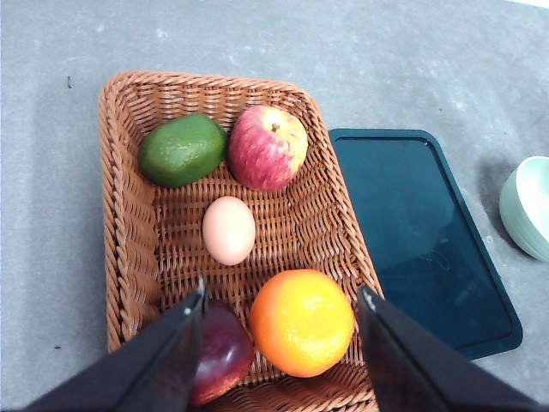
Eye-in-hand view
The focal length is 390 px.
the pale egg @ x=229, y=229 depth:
314 mm
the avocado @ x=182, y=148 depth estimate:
319 mm
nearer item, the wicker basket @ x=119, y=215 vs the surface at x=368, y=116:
the wicker basket @ x=119, y=215
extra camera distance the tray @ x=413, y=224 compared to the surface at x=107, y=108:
125 mm
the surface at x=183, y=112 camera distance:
374 mm
